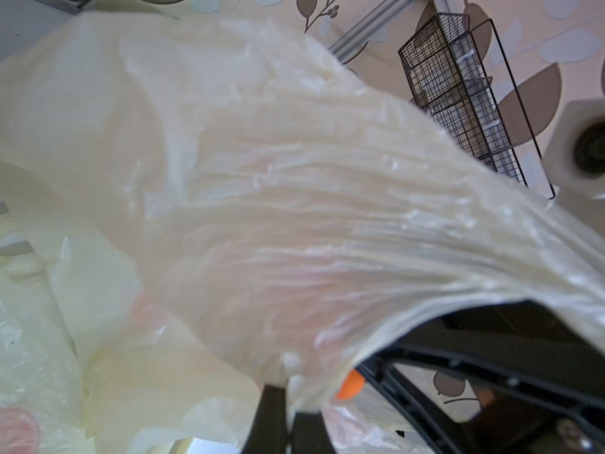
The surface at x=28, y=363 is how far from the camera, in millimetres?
About 215 millimeters.
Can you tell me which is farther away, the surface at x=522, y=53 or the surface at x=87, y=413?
The surface at x=522, y=53.
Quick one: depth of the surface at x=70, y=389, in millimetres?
About 233 millimeters.
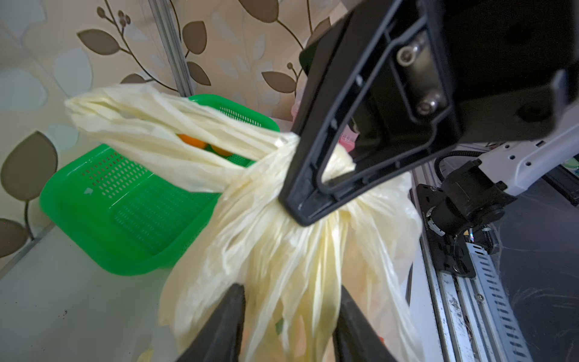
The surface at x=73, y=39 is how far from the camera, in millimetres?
About 388 millimeters.
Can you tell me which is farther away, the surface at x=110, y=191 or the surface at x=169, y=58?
The surface at x=169, y=58.
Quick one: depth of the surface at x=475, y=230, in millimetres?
About 428 millimeters.
